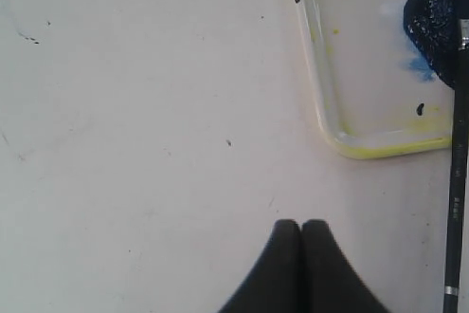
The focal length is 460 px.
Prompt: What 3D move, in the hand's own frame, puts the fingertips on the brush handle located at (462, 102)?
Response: Right 12.6 centimeters, then down 3.4 centimeters, then forward 24.0 centimeters

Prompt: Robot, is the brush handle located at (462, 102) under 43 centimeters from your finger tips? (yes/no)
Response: Yes

